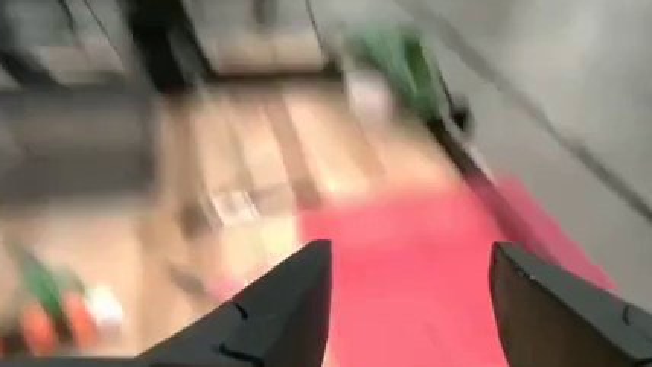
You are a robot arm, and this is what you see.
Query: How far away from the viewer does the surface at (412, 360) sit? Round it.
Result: Maybe 17 inches.
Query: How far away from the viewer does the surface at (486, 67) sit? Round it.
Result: Maybe 121 inches.
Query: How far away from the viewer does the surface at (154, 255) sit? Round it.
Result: Maybe 20 inches.
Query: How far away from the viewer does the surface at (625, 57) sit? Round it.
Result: Maybe 134 inches.
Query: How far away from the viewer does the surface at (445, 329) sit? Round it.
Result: Maybe 18 inches.
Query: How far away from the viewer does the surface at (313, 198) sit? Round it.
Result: Maybe 23 inches.
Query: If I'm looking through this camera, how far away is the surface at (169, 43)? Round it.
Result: Close to 28 inches.
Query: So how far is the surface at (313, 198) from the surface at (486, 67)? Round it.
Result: I get 110 inches.
